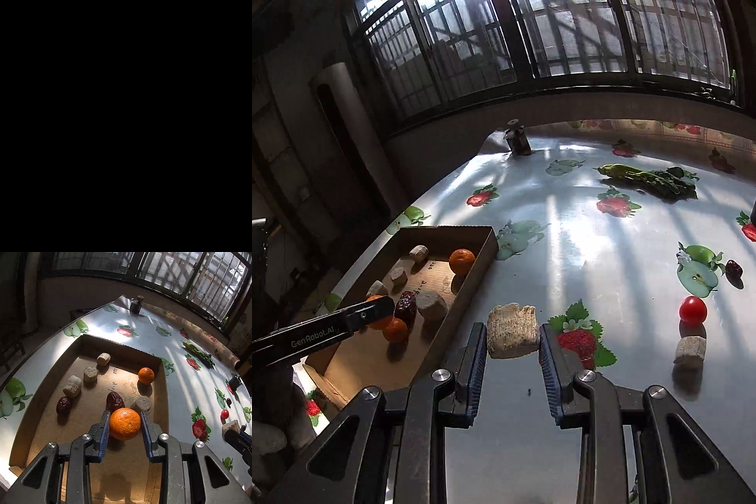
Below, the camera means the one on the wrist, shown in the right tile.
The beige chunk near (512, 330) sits 11.3 cm from the camera.
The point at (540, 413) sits 17.1 cm from the camera.
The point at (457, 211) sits 47.6 cm from the camera.
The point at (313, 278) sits 134.3 cm from the camera.
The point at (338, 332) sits 12.7 cm from the camera.
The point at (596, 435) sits 4.7 cm from the camera.
